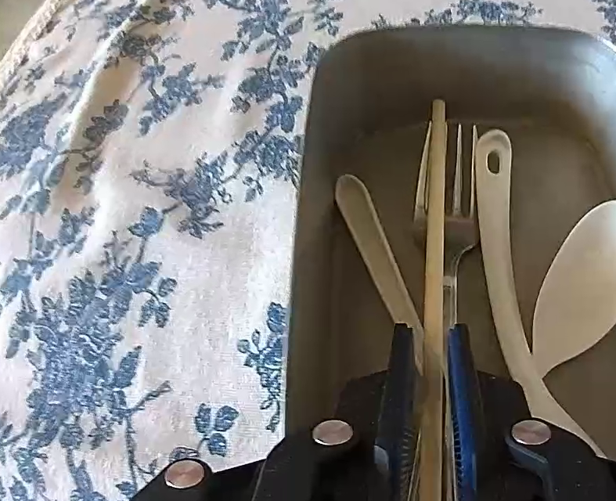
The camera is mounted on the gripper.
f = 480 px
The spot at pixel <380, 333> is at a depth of 17cm.
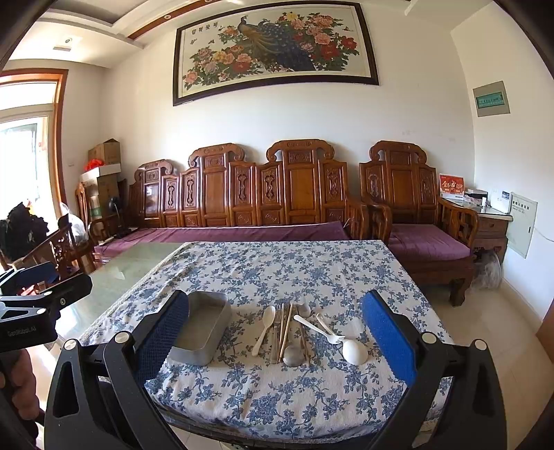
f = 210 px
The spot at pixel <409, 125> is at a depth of 135cm.
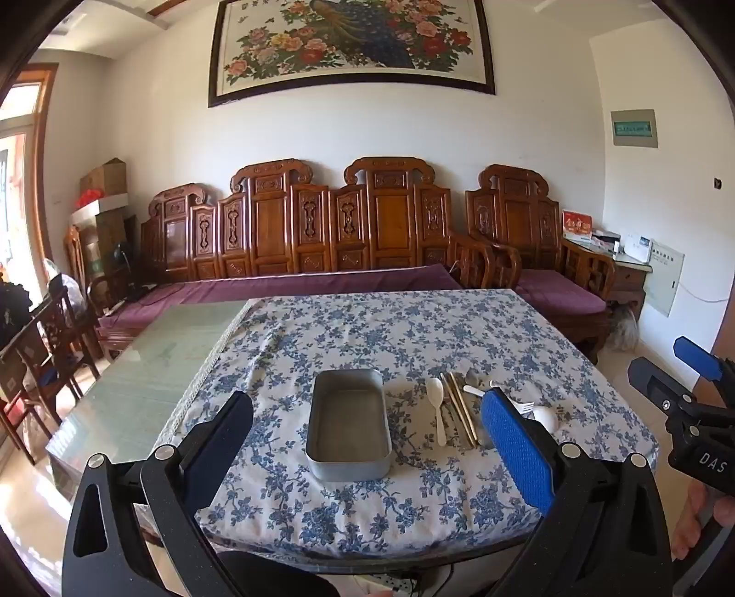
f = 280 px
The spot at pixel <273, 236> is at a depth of 156cm.
